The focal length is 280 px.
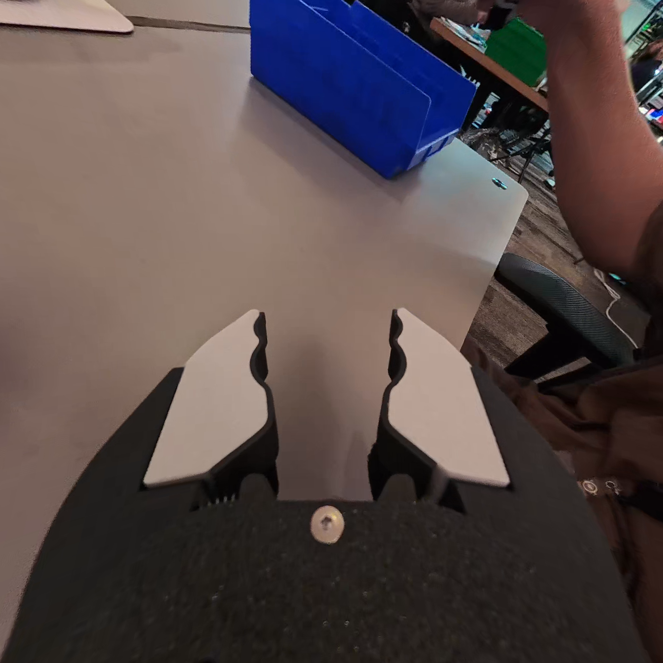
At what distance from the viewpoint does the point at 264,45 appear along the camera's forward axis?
374mm

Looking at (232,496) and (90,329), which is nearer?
(232,496)

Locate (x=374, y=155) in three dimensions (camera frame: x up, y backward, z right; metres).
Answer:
(0.242, -0.383, 0.059)

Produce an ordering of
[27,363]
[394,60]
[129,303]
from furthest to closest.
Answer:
[394,60], [129,303], [27,363]

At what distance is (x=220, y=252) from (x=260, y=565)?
22.8cm

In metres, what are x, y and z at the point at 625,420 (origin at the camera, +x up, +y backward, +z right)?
(-0.085, -0.268, 0.284)

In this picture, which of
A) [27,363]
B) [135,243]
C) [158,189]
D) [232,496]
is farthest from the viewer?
[158,189]

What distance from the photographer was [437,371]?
8.9 cm

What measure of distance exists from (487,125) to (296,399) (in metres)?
2.647

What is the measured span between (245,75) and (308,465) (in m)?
0.530

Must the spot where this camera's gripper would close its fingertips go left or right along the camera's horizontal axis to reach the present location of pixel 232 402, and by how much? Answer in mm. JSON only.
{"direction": "left", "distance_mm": 26}

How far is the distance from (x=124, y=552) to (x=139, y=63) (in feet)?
1.615

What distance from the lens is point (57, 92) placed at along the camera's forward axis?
0.259 m

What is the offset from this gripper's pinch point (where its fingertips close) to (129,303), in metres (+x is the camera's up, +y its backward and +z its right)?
(0.009, -0.041, -0.132)

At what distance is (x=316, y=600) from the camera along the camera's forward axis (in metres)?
0.041

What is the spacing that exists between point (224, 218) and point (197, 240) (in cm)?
3.9

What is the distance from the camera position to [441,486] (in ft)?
0.203

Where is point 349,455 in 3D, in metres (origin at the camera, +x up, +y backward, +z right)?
(-0.082, -0.183, 0.012)

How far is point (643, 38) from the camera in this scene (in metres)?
2.436

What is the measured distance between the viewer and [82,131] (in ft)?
0.806

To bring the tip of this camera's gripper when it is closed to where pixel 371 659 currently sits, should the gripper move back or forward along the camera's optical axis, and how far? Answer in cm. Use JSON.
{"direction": "back", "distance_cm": 10.7}

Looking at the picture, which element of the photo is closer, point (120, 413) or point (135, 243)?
point (120, 413)

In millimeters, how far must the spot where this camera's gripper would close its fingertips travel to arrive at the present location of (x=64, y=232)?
199

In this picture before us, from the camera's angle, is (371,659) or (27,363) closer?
(371,659)

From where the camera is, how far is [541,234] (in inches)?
90.41

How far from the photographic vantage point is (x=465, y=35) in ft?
4.385

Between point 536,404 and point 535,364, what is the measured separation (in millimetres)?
165
